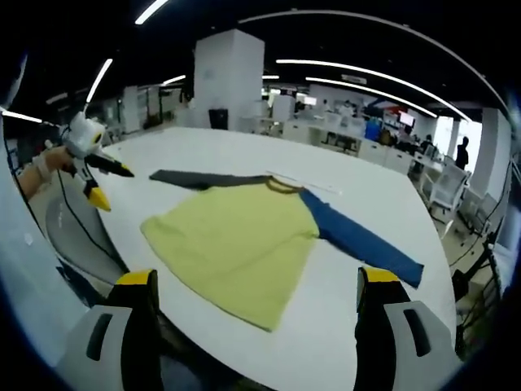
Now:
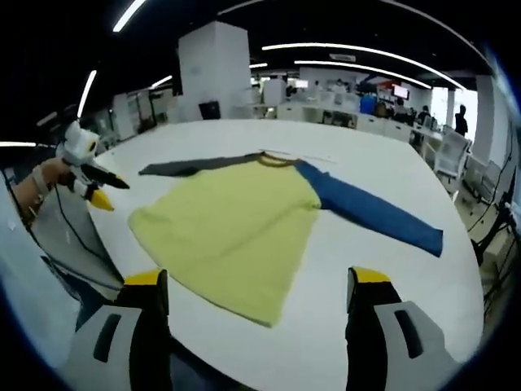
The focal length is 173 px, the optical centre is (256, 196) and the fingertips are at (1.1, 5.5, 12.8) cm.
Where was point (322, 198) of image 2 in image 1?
[321, 228]
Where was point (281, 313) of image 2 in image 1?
[280, 321]
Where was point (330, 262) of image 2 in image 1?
[323, 285]
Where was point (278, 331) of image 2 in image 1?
[278, 336]
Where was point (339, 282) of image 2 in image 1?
[330, 301]
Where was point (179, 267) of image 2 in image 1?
[192, 277]
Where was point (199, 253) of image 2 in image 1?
[211, 267]
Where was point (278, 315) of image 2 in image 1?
[278, 323]
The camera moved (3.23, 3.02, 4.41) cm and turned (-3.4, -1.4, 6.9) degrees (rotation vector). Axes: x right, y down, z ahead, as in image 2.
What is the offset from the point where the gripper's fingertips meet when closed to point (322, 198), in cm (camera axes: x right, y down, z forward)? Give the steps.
Match in image 1: (321, 228)
Lens distortion: too large to triangulate
Estimated depth ≈ 33.7 cm
Right of the camera ≈ 13.5 cm
Down from the camera ≈ 0.4 cm
Offset = (right, down, depth) − fingertips = (13.5, 0.4, 33.7) − (1.1, 5.5, 12.8) = (12.4, -5.1, 20.9) cm
Between the fingers? no
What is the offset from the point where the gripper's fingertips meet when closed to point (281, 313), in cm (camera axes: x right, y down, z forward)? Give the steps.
Match in image 1: (280, 321)
Lens distortion: too large to triangulate
Estimated depth ≈ 16.9 cm
Right of the camera ≈ 2.9 cm
Down from the camera ≈ 13.9 cm
Offset = (right, down, depth) − fingertips = (2.9, 13.9, 16.9) − (1.1, 5.5, 12.8) = (1.8, 8.4, 4.1) cm
Between the fingers? no
